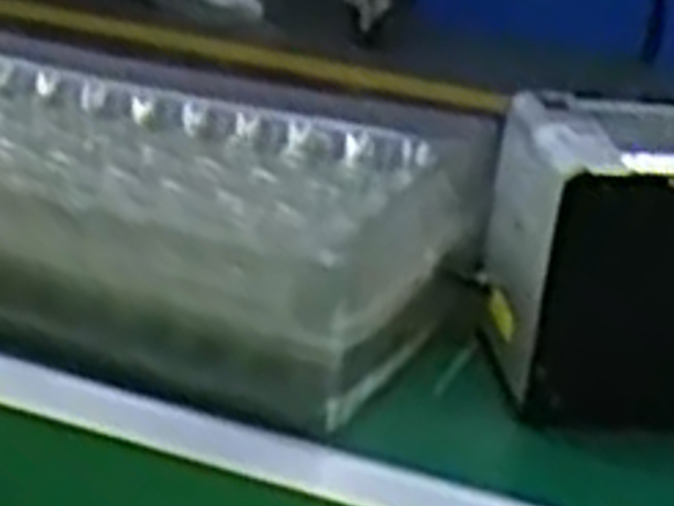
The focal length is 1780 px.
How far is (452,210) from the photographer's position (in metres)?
1.011

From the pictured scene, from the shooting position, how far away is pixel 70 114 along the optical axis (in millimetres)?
1130

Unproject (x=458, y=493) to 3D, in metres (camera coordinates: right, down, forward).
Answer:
(0.063, 0.126, 0.953)

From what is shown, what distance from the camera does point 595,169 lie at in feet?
3.032

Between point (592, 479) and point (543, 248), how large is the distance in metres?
0.134

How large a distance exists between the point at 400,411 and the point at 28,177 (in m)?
0.250

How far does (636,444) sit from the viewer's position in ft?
3.207

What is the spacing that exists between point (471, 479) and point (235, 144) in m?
0.263

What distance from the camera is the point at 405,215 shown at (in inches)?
38.25

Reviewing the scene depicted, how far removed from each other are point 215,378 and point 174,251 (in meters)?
0.073

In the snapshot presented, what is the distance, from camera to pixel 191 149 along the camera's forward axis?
3.572ft

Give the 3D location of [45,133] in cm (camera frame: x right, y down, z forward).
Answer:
(-18.2, -7.5, 110.4)

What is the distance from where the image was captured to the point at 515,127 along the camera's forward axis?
3.256 feet

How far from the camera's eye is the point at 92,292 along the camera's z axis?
0.972 m

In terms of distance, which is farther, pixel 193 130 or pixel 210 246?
pixel 193 130

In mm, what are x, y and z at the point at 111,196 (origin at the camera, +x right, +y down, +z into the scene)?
(-126, -32, 989)

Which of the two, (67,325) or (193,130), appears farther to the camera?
(193,130)

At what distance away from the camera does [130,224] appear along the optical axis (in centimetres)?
96.3

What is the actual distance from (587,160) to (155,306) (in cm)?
24.1

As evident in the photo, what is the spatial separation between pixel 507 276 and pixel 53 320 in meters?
0.253

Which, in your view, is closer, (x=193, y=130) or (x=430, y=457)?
(x=430, y=457)
